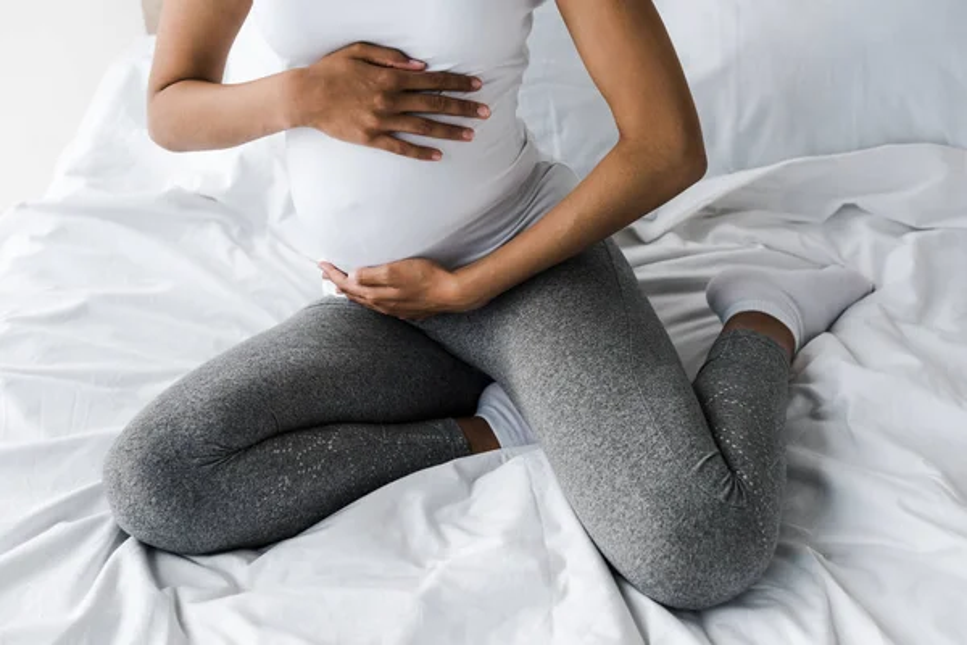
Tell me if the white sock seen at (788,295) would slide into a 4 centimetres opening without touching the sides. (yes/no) No.
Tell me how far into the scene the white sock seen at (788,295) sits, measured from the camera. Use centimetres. Relative to the camera, the white sock seen at (788,295) sits at a depth of 219 centimetres.
